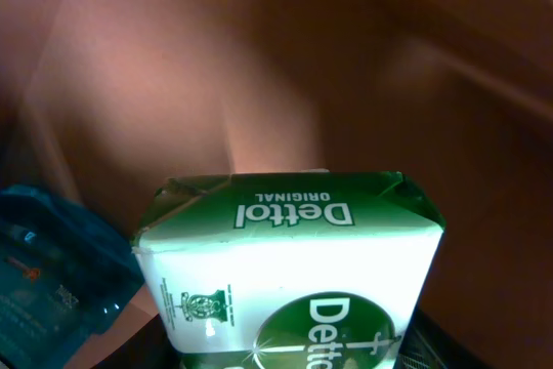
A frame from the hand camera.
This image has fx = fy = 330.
wrist camera: gripper needs up or down to point at the green Dettol soap? up
